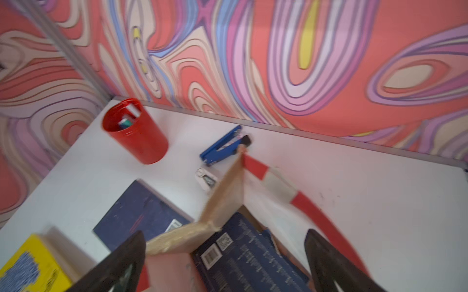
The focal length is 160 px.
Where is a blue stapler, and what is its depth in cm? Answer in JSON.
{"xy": [223, 148], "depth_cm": 48.3}
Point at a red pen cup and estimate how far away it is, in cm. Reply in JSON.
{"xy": [142, 138], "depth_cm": 43.1}
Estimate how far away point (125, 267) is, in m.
0.077
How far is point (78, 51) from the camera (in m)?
0.583
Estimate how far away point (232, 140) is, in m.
0.491
